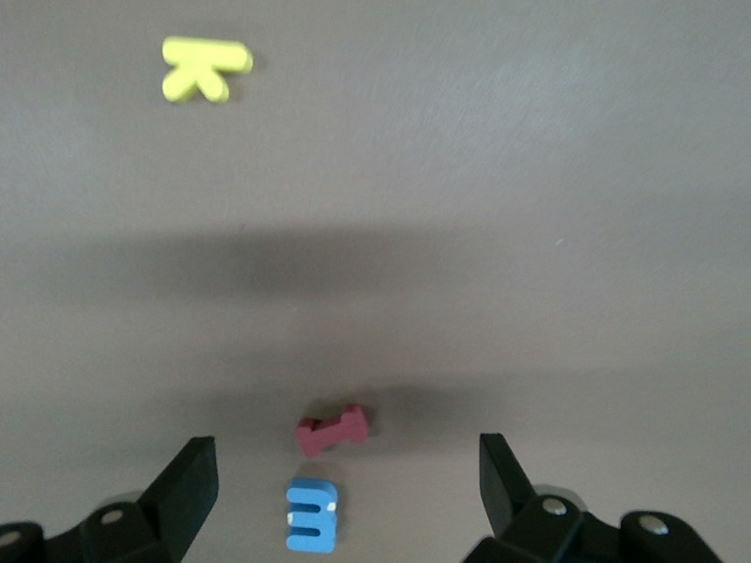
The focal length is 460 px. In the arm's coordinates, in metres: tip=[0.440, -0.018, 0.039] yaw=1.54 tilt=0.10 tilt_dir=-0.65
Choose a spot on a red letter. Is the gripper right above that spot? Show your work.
Red letter: pixel (332, 431)
Going straight down, the gripper lands at: (360, 390)
Offset right in the picture ≈ -0.013 m
Offset up in the picture ≈ -0.016 m
Picture right, in the arm's axes = (cos(yaw), sin(yaw)) = (cos(1.54), sin(1.54)) = (0.031, 1.000)
Picture up, in the arm's axes = (-sin(yaw), cos(yaw)) = (-1.000, 0.031)
Move = offset right × picture right + offset up × picture up = -0.013 × (0.031, 1.000) + (-0.016) × (-1.000, 0.031) = (0.016, -0.013) m
Target = tip + move = (0.440, -0.018) + (0.016, -0.013) = (0.456, -0.031) m
Distance to move = √(0.016² + (-0.013)²) = 0.021 m
Lined up (within 0.02 m)? 0.021 ≥ 0.02, so no
